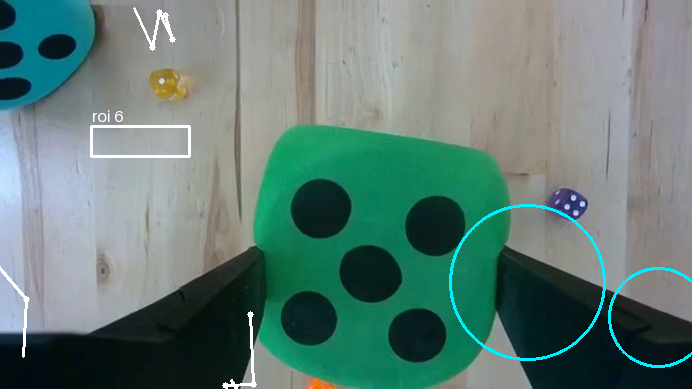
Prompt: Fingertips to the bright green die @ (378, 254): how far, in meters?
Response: 0.011 meters

